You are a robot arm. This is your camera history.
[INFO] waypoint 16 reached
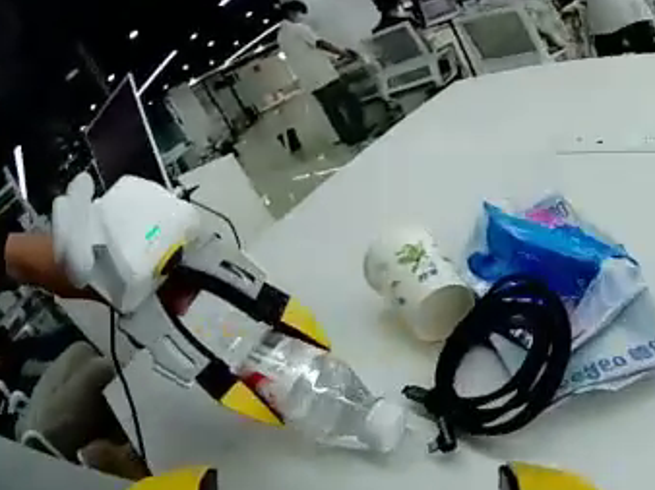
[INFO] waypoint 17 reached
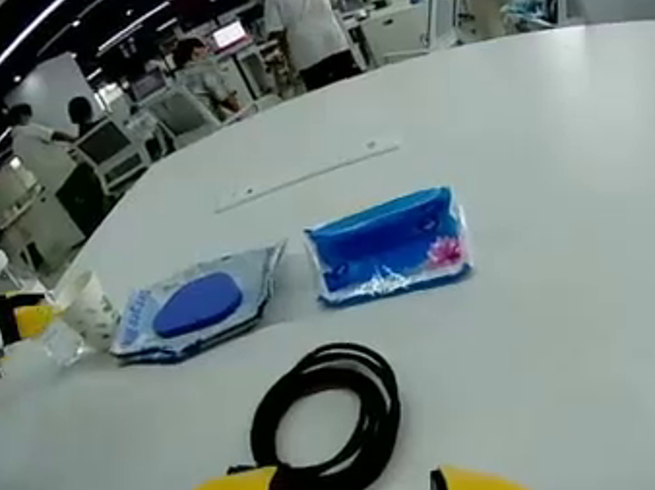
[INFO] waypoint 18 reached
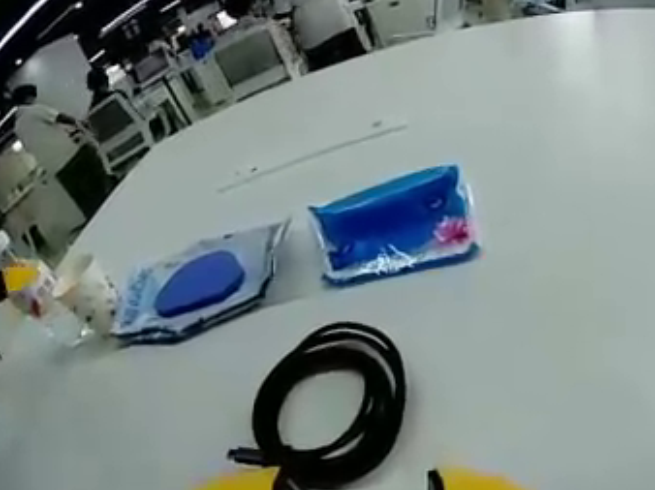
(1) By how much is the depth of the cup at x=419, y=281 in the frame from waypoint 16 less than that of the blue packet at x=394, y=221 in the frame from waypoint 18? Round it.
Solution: 5 centimeters.
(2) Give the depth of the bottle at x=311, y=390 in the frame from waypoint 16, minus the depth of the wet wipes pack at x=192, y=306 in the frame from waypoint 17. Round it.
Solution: -15 centimeters.
